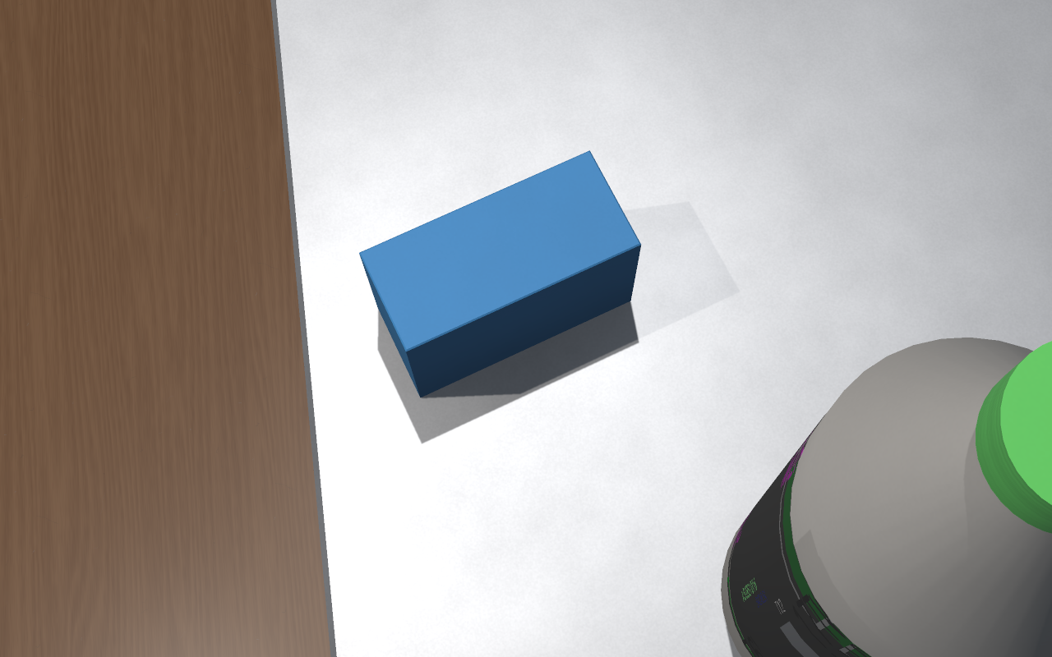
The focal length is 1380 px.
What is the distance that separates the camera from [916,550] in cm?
24.7

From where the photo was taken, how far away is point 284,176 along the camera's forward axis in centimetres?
111.6

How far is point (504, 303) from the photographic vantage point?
0.378m

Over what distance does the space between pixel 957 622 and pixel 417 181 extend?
0.245m

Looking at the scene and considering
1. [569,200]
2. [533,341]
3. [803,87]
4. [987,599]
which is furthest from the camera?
[803,87]

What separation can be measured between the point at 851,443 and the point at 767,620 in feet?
0.294

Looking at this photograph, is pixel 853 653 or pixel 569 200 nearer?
pixel 853 653

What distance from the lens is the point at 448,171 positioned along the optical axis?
0.443m

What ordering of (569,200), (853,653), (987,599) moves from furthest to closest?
(569,200)
(853,653)
(987,599)

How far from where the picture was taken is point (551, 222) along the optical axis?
38.6 centimetres

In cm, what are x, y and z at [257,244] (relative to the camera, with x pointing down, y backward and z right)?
(-6.7, -109.8, -21.3)

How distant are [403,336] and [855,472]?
0.152 metres

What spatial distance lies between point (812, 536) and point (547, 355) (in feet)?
0.541

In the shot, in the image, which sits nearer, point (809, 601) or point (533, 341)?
point (809, 601)

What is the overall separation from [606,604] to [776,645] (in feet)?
0.224

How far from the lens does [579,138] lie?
44.7 cm

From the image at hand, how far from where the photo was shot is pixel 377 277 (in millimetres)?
381

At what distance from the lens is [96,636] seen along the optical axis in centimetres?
100.3

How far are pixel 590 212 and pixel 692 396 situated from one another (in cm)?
7.0

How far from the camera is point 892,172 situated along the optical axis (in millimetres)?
442

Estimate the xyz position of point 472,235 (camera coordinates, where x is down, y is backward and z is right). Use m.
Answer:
(-0.026, -0.385, -0.015)

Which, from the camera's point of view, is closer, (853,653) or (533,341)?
(853,653)

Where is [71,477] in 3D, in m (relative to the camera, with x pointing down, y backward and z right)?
(0.112, -1.040, -0.342)
